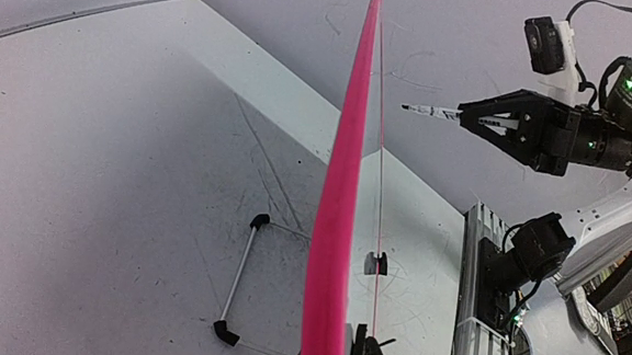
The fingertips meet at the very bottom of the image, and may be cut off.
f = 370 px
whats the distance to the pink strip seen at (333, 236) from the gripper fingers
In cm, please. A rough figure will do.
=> That's about 5 centimetres.
